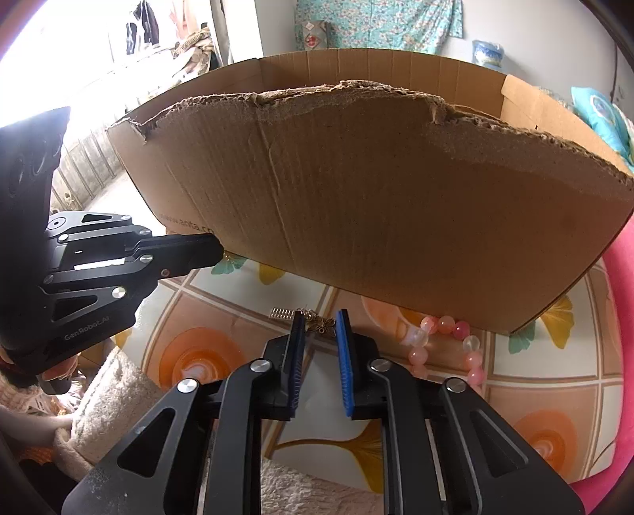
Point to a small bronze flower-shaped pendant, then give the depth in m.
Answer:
(323, 327), 0.139 m

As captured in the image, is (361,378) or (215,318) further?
(215,318)

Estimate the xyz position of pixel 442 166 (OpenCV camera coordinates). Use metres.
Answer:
(0.035, -0.028, 0.063)

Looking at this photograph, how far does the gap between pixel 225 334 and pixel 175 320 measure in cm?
4.1

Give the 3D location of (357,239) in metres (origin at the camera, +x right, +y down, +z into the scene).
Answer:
(0.015, -0.010, 0.108)

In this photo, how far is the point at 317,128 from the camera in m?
0.070

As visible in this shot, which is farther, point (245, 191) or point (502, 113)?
point (502, 113)

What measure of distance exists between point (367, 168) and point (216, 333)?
127 millimetres

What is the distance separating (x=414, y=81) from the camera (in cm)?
18.8

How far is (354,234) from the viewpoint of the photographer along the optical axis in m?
0.106

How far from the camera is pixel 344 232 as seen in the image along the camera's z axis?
4.24 inches

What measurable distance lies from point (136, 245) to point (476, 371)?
0.196 meters

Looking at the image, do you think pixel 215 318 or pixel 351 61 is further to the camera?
pixel 351 61

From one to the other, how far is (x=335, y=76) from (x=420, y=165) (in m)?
0.230

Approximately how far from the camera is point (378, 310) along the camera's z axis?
5.63 inches

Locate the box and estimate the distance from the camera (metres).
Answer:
[377,206], 0.088 metres

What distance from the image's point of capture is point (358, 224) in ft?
0.329

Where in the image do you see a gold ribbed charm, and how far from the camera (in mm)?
(283, 313), 146 mm

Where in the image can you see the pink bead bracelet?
(444, 345)

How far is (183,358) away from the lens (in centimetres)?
12.5

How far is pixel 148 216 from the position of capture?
8.32 inches
